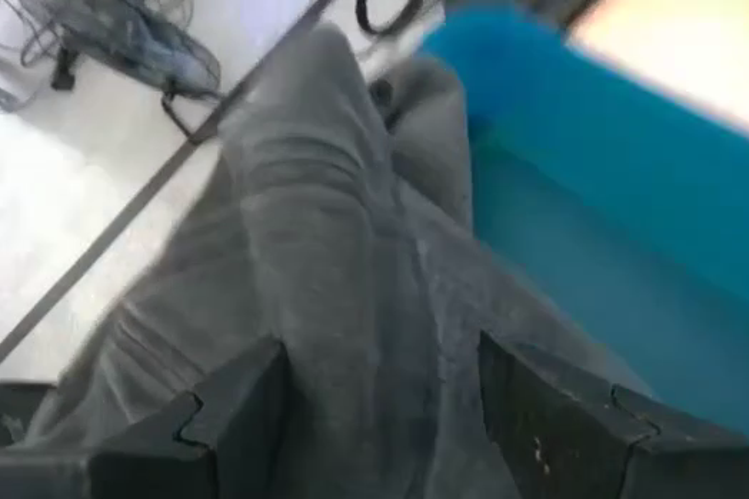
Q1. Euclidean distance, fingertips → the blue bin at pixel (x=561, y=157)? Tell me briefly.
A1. Approximately 117 mm.

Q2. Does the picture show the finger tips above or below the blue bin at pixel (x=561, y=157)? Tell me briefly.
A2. In the picture, the finger tips are below the blue bin at pixel (x=561, y=157).

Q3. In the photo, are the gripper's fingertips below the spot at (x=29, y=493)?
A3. No.

